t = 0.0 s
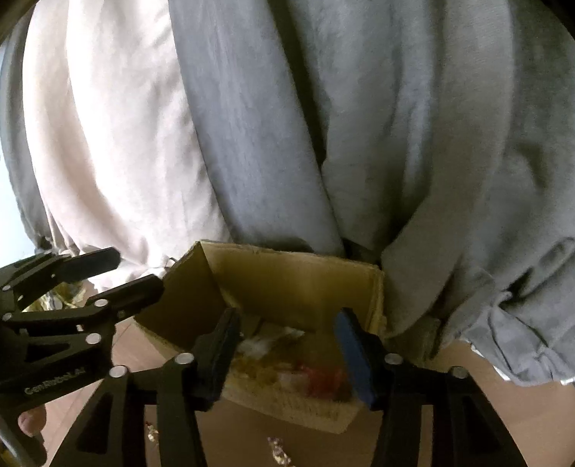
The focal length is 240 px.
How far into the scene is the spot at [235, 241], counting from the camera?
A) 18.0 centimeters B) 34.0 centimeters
B) 34.0 centimeters
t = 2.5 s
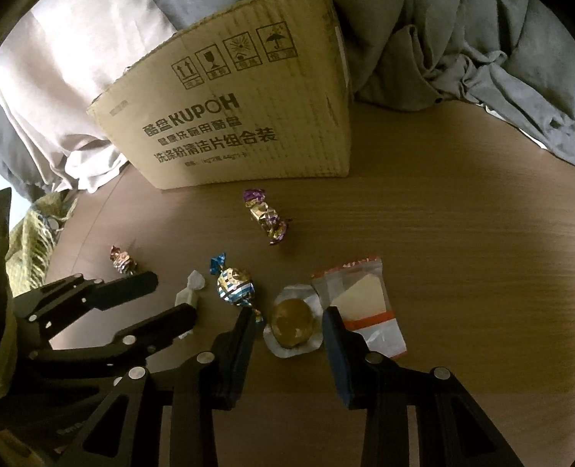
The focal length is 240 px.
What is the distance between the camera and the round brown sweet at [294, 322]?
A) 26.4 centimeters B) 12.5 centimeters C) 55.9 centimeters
B) 12.5 centimeters
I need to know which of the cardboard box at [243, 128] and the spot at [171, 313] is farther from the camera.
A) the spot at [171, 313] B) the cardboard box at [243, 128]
B) the cardboard box at [243, 128]
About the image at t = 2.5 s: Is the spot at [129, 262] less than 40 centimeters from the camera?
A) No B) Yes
B) Yes
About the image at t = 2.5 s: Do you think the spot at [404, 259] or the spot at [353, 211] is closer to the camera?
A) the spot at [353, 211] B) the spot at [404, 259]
B) the spot at [404, 259]
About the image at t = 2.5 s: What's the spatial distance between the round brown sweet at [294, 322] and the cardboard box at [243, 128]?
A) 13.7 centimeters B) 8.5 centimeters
A) 13.7 centimeters
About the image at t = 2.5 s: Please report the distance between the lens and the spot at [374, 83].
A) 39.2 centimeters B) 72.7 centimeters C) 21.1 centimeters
C) 21.1 centimeters
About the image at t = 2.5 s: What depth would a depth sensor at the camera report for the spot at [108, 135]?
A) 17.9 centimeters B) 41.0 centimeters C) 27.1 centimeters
A) 17.9 centimeters
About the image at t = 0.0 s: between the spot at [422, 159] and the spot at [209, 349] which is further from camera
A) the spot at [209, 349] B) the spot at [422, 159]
B) the spot at [422, 159]
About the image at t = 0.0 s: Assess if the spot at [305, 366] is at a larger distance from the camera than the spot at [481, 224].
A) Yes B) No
A) Yes
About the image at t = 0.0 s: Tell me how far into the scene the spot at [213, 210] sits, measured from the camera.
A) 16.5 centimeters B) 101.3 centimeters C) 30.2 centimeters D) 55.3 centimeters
C) 30.2 centimeters
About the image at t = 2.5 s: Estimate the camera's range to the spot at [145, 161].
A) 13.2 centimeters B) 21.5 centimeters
B) 21.5 centimeters
